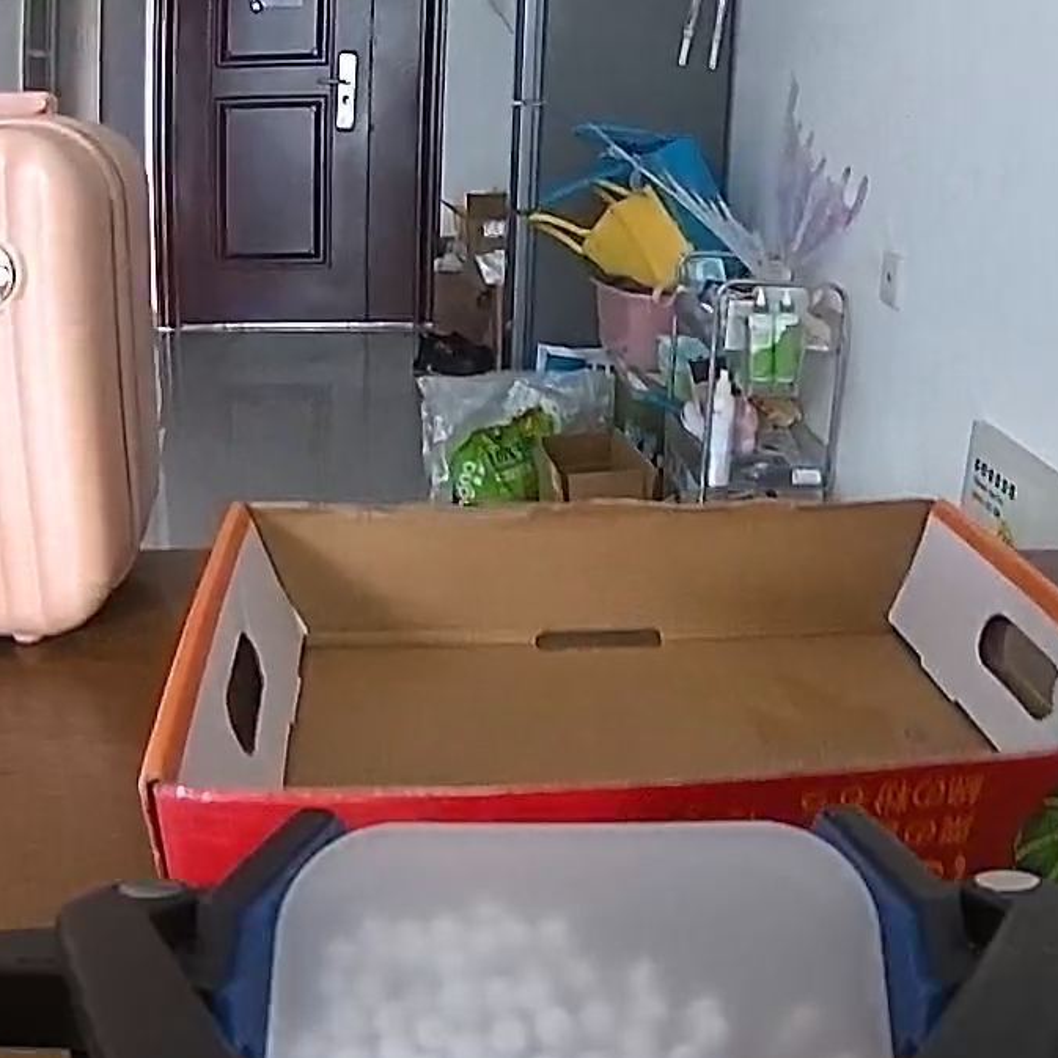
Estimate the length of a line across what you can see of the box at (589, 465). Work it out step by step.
True span ≈ 23.3 cm
Edge pixels: (539, 467), (650, 464)
Span in the image = √((650 − 539)² + (467 − 464)²) = 111 px
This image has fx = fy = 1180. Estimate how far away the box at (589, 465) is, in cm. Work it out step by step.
Distance from the camera = focal length × true span ÷ span in the image = 1180 × 23.3 ÷ 111 = 247.7 cm
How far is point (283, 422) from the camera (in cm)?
349.4
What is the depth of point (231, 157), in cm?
437.9
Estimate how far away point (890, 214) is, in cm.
187.9
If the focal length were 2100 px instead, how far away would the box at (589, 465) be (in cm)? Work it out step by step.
Distance from the camera = focal length × true span ÷ span in the image = 2100 × 23.3 ÷ 111 = 440.8 cm
